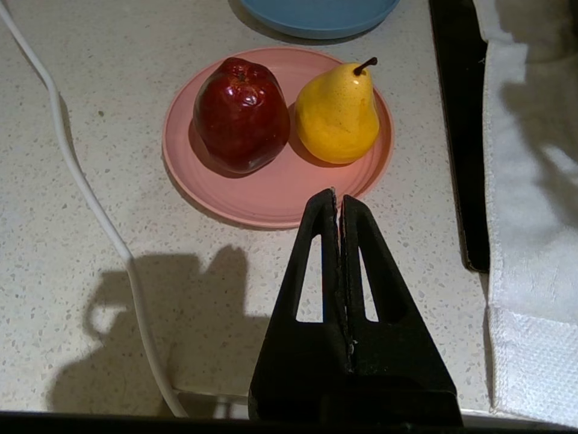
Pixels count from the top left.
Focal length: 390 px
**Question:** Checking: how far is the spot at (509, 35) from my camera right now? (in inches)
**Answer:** approximately 17 inches

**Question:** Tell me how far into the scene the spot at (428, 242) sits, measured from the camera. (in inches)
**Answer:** approximately 12 inches

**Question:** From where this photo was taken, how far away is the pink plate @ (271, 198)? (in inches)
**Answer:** approximately 13 inches

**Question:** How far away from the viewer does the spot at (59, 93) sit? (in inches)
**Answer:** approximately 15 inches

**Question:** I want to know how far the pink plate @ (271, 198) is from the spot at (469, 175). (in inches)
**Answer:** approximately 7 inches

